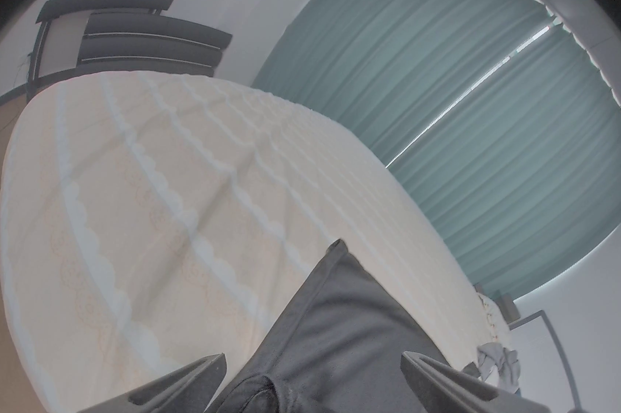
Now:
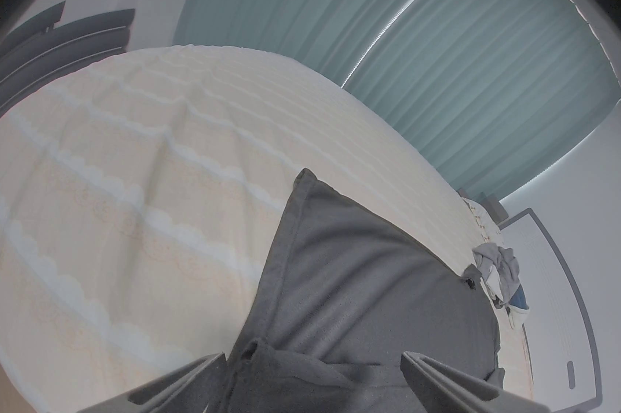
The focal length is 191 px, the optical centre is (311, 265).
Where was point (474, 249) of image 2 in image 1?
[479, 348]
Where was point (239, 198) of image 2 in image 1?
[274, 253]
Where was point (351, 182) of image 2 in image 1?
[374, 262]
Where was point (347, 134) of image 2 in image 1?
[382, 215]
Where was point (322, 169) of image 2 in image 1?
[352, 243]
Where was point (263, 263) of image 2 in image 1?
[278, 317]
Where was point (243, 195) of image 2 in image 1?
[279, 251]
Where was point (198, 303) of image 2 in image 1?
[212, 332]
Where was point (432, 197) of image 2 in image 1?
[447, 288]
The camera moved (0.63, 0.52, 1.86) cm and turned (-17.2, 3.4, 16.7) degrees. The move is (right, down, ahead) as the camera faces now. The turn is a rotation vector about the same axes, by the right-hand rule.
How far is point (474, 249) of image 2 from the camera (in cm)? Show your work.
In image 1: (479, 348)
Lens distortion: too large to triangulate
Depth by eye: about 55.3 cm
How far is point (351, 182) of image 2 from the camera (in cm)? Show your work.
In image 1: (374, 262)
Lens distortion: small
With the camera's turn undone = (374, 262) rotated by (17.2, -3.4, -16.7) degrees = (353, 186)
Parallax in y = 186 - 182 = 4 px, too small to triangulate
Depth by eye: about 27.6 cm
